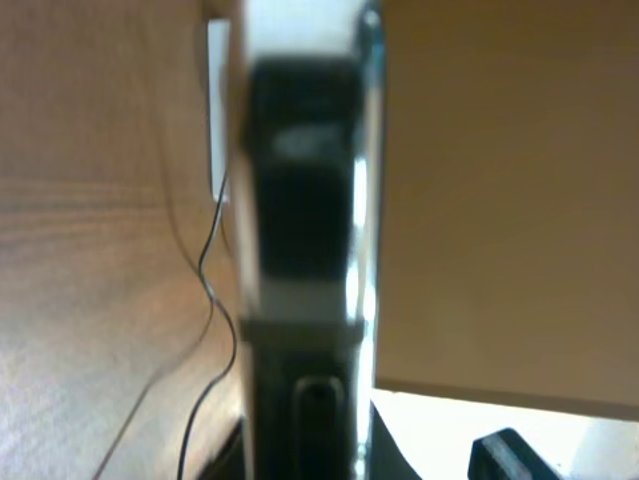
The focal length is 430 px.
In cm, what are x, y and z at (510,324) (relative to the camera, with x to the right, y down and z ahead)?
(38.7, 17.1, 86.4)

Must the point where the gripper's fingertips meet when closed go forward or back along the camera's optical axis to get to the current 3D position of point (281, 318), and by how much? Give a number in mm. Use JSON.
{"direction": "back", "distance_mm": 33}

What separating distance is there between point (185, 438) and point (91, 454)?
0.501ft

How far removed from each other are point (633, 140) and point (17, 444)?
958 millimetres

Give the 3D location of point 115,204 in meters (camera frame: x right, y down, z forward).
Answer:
(-0.159, -0.027, 0.339)

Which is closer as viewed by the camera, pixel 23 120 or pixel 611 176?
pixel 23 120

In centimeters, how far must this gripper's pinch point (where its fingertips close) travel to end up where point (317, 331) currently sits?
3.8

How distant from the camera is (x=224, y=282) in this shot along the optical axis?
0.554 meters

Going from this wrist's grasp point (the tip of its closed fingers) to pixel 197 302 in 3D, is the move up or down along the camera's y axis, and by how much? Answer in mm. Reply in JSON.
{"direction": "down", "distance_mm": 35}

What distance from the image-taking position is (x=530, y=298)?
847mm

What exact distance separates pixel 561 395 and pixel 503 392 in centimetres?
11.0

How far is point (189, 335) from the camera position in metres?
0.464

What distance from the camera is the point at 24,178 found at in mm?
257

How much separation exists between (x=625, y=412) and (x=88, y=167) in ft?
3.288

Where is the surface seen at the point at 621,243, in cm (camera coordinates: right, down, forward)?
(56.7, 0.6, 79.4)

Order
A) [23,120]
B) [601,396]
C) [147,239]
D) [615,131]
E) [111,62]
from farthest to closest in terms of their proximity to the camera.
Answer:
1. [601,396]
2. [615,131]
3. [147,239]
4. [111,62]
5. [23,120]

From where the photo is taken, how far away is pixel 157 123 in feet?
1.301

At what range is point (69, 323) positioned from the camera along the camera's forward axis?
0.294m

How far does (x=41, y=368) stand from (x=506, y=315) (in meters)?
0.813

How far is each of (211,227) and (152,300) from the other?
13.9 cm

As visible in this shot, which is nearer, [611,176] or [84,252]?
[84,252]

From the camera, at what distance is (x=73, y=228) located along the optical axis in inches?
11.67

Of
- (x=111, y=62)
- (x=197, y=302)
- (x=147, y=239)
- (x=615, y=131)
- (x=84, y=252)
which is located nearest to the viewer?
(x=84, y=252)

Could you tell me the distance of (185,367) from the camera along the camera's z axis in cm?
45.5

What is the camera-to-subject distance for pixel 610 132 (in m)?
0.777

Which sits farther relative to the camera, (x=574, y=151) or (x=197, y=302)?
(x=574, y=151)

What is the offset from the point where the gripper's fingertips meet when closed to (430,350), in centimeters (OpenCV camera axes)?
(23.6, 20.0, 81.9)
